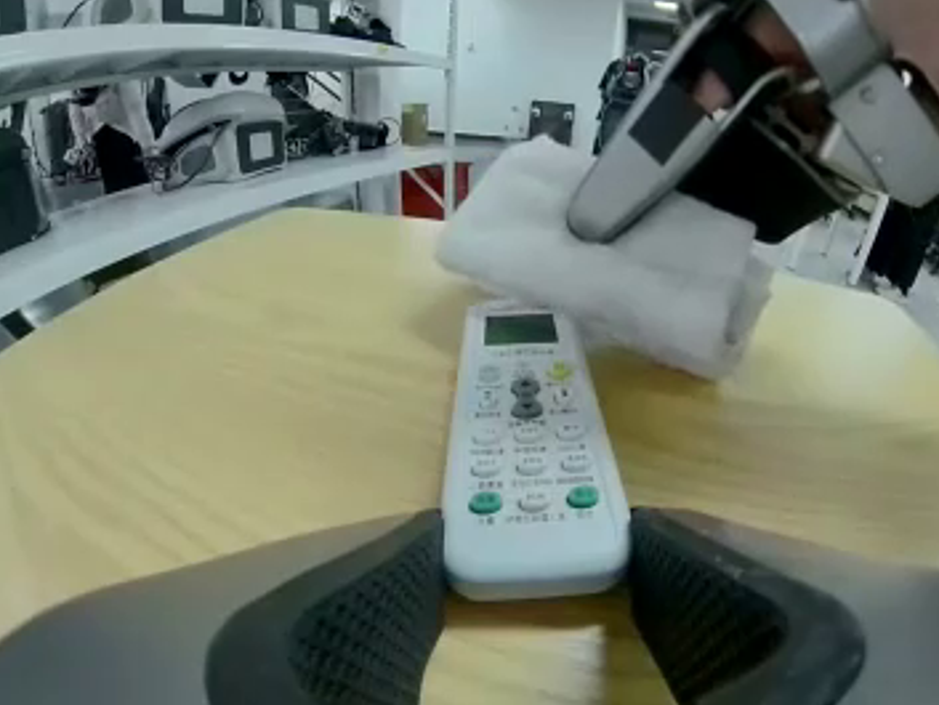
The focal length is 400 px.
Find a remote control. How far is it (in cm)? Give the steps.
Pixel: (528, 442)
Endpoints: (448, 452), (610, 443)
Apparent span = √((610 − 448)² + (452 − 443)²) = 162 px
Real span ≈ 4.6 cm
Depth = focal length × real span / apparent span = 400 × 4.6 / 162 = 11.4 cm
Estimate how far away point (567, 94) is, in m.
4.583
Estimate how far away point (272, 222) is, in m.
0.348
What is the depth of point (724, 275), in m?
0.155
